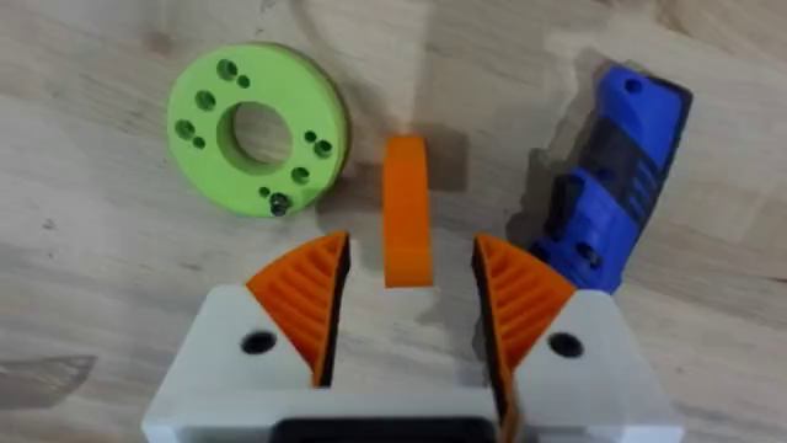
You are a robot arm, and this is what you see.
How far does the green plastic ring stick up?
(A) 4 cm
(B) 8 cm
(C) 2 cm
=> (C)
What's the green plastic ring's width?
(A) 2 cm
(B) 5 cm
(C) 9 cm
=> (C)
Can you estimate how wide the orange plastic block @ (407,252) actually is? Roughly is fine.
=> 2 cm
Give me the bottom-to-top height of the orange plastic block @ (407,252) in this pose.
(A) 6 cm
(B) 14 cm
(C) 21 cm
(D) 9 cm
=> (D)
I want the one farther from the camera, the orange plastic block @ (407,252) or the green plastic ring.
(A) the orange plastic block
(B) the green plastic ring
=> (B)
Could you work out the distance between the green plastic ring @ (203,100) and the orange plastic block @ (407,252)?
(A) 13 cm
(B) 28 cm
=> (A)
